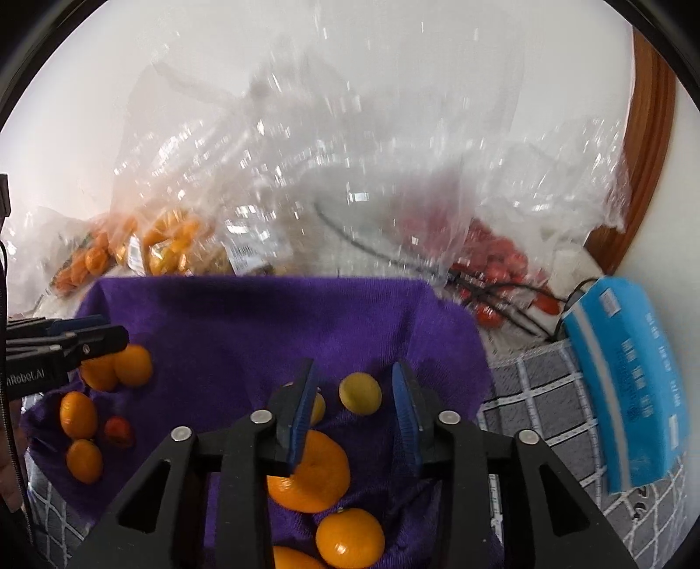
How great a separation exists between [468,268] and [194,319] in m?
0.224

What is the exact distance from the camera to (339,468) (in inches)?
4.10

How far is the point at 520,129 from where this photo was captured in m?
0.222

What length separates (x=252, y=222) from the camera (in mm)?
186

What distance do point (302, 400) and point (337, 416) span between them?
7.2 cm

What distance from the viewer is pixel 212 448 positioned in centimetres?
6.3

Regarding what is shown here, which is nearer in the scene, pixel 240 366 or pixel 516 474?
pixel 516 474

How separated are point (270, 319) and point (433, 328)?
0.113 meters

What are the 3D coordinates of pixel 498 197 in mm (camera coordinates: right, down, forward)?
(140, -98, 225)

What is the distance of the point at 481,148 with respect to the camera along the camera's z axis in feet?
0.363

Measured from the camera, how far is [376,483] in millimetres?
121

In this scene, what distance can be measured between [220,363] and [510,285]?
0.229 meters

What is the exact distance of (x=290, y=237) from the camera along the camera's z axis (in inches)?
7.62

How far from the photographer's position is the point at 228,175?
0.655 feet

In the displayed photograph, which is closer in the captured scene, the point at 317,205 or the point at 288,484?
the point at 288,484

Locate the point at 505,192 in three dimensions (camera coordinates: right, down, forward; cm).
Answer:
(14.7, -10.3, 22.2)

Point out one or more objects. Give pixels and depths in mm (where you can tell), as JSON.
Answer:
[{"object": "blue packet", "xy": [629, 385]}, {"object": "yellow fruit", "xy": [360, 393], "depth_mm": 141}, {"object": "purple towel", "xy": [263, 324], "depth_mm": 188}]

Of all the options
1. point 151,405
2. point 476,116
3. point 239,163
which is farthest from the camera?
point 239,163
